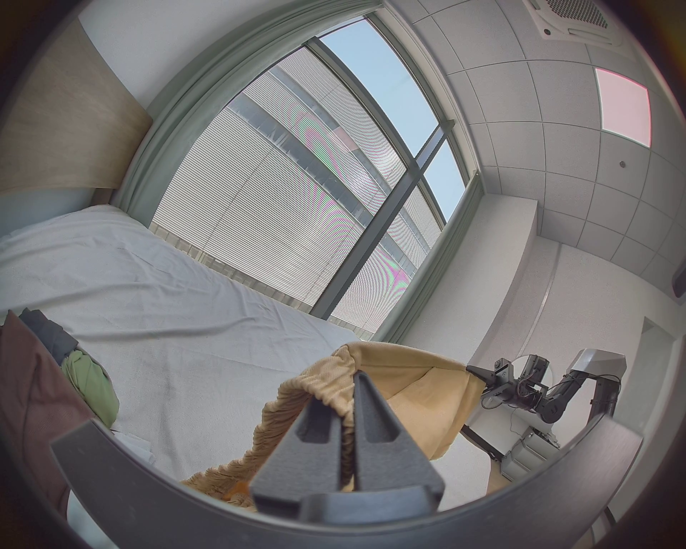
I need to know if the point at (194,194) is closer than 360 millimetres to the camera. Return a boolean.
False
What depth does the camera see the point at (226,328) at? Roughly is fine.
It's roughly 56 centimetres from the lens.
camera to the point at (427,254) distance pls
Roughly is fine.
About 204 centimetres.
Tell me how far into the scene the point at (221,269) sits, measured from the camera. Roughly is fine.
Depth: 105 centimetres.
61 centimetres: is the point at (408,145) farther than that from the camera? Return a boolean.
True
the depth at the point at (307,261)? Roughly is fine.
Close to 140 centimetres.
